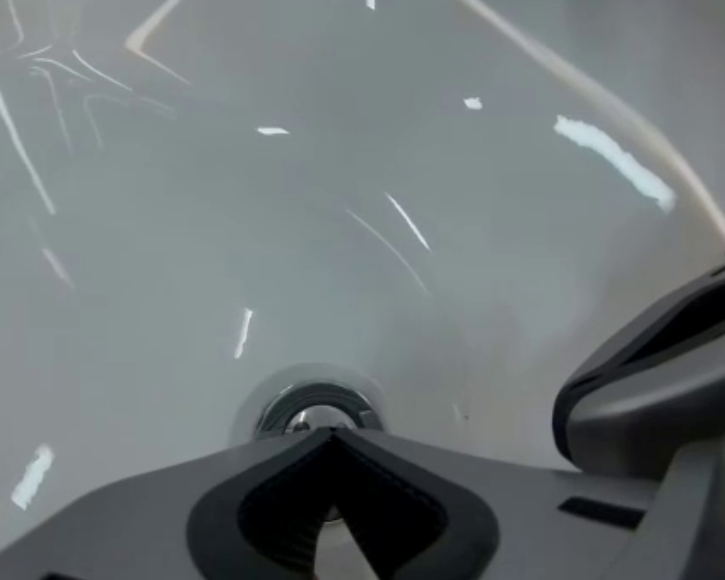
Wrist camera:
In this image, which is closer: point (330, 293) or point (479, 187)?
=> Point (330, 293)
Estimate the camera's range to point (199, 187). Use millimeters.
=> Around 128 mm
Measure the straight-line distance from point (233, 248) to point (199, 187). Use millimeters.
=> Around 47 mm
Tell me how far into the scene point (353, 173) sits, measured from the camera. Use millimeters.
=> Around 156 mm
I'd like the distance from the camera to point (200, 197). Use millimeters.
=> Around 127 mm
